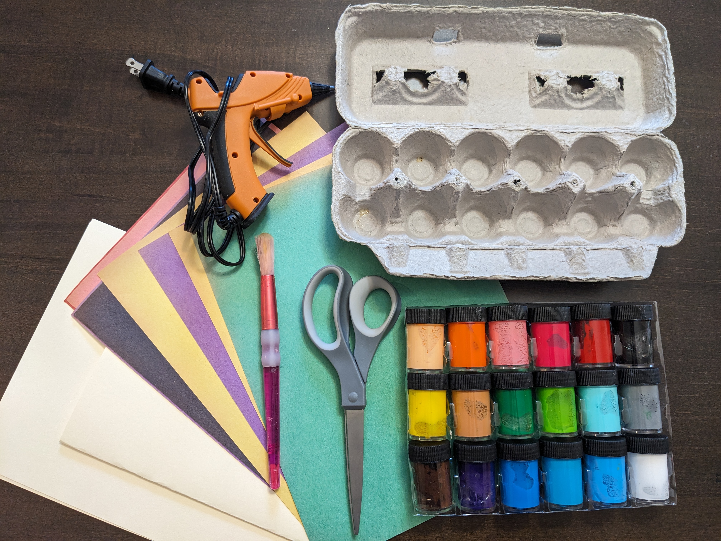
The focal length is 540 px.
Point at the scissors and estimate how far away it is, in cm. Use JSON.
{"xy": [350, 360], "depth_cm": 43.5}
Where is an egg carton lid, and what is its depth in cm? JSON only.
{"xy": [502, 70], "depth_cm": 46.9}
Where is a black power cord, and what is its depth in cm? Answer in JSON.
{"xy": [210, 187], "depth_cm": 43.3}
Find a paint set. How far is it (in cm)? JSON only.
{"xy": [537, 408], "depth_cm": 43.5}
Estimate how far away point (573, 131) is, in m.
0.45
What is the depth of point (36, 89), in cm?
48.3
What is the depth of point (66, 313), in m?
0.46
